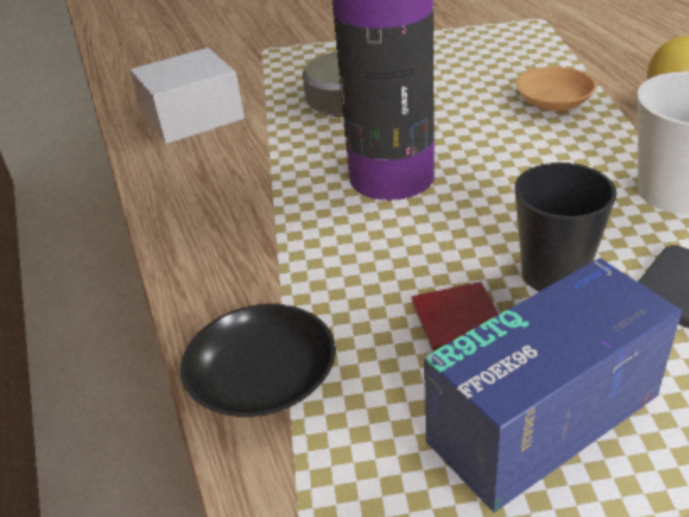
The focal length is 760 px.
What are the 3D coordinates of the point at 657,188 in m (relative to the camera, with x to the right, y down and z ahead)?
(0.249, -0.056, 0.593)

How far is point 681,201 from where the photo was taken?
0.59 m

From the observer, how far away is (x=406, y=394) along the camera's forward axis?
1.569 feet

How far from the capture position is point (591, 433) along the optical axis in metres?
0.43

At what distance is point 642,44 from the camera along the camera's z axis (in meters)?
0.84

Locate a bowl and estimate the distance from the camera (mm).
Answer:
[257, 360], 508 mm

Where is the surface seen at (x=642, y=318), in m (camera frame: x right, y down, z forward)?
(0.164, 0.033, 0.409)

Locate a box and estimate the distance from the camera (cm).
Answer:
[546, 379], 38.1 cm

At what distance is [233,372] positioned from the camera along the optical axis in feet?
1.64

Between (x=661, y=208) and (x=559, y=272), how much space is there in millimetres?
146

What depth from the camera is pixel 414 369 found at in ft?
1.62

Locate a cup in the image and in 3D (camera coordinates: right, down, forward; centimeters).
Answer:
(556,235), at (14.0, -1.5, 49.5)

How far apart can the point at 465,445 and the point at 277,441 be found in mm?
120

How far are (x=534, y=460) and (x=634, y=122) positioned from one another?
431mm

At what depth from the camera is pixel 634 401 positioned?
0.44m

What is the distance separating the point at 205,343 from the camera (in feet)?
1.68

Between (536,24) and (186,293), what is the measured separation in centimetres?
56.9
